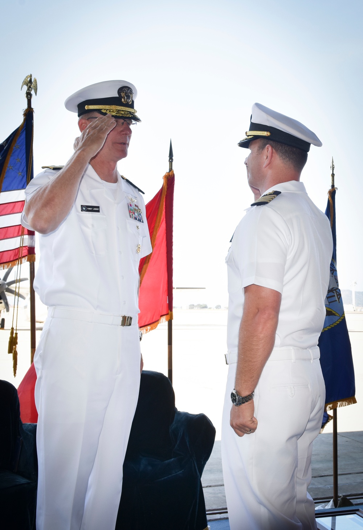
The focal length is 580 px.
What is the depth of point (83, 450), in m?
2.231
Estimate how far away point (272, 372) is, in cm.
208.6
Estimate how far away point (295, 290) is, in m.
2.124
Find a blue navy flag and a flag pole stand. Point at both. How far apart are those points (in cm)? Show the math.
Blue navy flag: at (335, 334), depth: about 350.3 cm
Flag pole stand: at (333, 416), depth: about 361.0 cm
Difference in the image plane: about 52.5 cm
Depth difference = 361.0 - 350.3 = 10.7 cm
Straight-line distance = sqrt(difference in the image plane^2 + depth difference^2) = sqrt(52.5^2 + 10.7^2) = 53.6 cm
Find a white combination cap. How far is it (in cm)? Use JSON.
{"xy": [278, 129], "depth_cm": 223.8}
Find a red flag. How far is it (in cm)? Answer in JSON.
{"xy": [158, 260], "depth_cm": 380.6}
